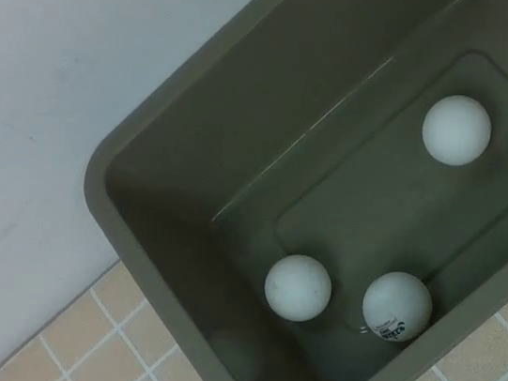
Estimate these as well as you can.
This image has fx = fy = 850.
**How broad is the ball located at (454, 130)?**
4.0 cm

